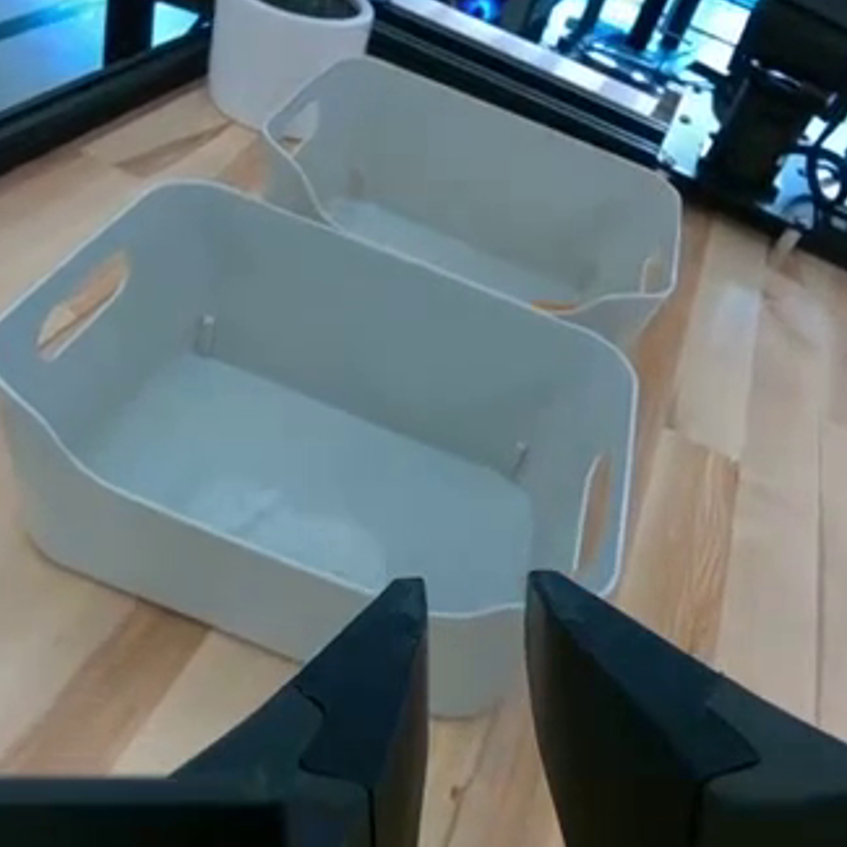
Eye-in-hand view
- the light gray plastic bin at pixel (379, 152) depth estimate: 481 mm
